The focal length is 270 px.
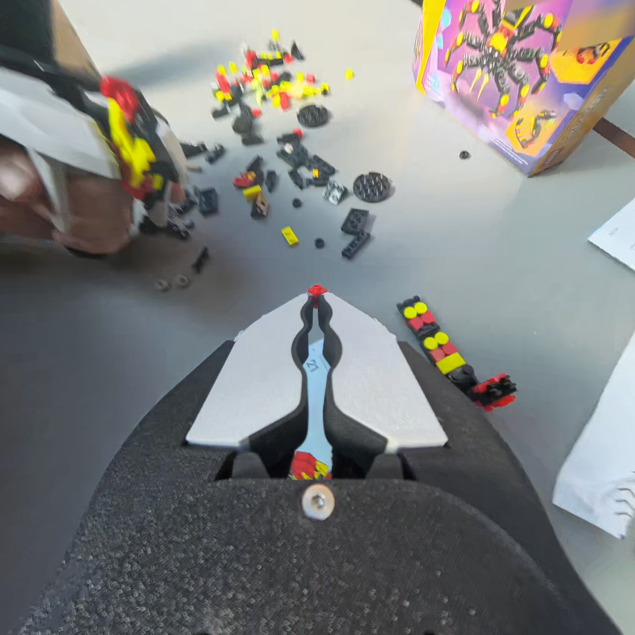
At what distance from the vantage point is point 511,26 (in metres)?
0.189

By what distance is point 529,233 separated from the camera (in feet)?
0.682

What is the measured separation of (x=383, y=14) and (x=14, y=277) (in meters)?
0.510

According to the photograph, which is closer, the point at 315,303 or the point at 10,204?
the point at 315,303

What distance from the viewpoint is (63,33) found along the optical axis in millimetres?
275

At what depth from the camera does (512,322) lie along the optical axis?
183 millimetres

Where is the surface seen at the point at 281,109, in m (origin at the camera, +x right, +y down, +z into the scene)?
(-0.039, -0.224, 0.287)

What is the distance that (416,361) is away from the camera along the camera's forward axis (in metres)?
0.087

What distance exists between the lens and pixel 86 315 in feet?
0.703

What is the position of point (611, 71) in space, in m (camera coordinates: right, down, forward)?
(0.178, -0.149, 0.161)

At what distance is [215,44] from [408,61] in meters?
0.246

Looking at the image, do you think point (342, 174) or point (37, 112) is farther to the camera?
point (342, 174)

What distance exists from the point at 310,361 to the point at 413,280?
9.9 cm

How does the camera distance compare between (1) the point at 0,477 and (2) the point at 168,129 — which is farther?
(1) the point at 0,477

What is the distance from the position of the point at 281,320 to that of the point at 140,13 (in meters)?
0.583

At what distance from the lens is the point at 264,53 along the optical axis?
0.329 metres

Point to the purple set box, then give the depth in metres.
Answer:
(515,79), 0.201 metres

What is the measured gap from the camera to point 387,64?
0.992 ft
